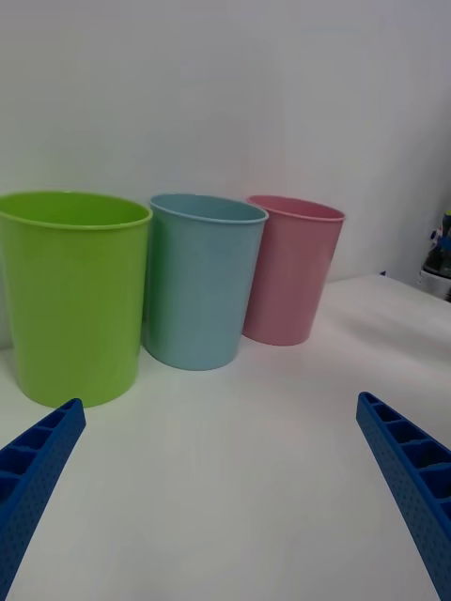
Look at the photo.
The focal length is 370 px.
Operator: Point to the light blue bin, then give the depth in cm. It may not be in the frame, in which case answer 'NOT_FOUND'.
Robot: 201,279, 46.9 cm
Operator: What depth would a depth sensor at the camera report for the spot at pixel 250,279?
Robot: 52.1 cm
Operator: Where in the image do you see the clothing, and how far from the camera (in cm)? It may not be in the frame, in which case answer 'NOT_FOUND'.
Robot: NOT_FOUND
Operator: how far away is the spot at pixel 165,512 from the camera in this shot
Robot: 33.3 cm
